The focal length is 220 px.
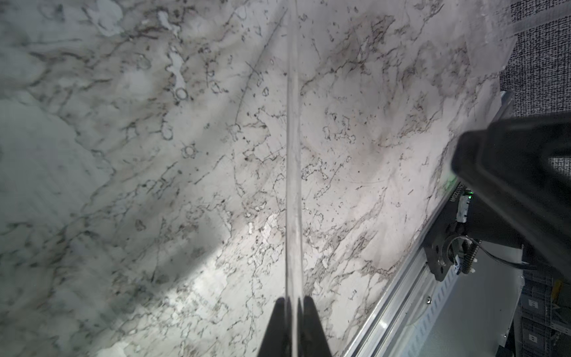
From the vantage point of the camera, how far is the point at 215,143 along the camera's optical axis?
0.125 meters

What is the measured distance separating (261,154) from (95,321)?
109 mm

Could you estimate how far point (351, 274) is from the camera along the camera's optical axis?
19.6 centimetres

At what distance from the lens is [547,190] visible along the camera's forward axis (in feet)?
0.201

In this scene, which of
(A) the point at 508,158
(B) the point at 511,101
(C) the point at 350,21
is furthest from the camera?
(B) the point at 511,101

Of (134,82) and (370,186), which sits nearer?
(134,82)

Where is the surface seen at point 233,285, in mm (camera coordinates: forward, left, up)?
(135, 32, -61)

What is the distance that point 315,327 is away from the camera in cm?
7.4

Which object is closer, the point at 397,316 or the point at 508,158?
the point at 508,158

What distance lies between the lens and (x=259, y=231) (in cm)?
14.3

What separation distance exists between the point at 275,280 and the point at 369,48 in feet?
0.624

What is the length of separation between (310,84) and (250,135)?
0.059 metres

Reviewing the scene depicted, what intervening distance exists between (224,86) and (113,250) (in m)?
0.092

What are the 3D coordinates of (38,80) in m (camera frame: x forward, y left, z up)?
(0.087, 0.093, 0.034)

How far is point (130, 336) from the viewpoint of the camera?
108mm

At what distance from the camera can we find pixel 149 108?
10.7 cm

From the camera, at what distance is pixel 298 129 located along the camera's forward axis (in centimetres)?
15.5

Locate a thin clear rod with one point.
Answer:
[293,151]
